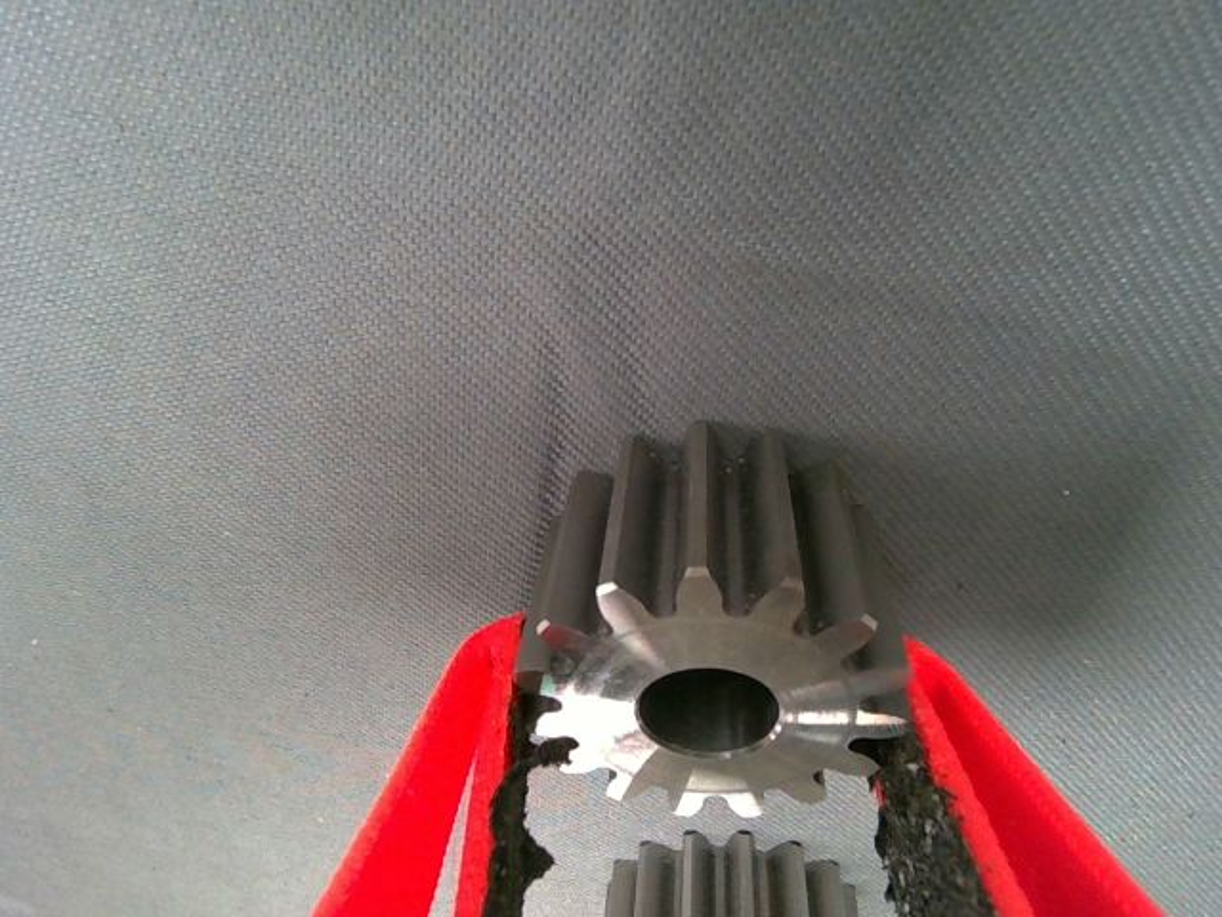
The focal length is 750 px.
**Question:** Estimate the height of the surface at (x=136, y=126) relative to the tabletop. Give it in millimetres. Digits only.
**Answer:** 0

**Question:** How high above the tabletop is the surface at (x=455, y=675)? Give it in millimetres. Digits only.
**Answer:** 26

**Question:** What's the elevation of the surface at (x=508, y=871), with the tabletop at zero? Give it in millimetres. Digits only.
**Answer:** 45

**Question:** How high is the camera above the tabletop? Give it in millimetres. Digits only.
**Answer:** 76

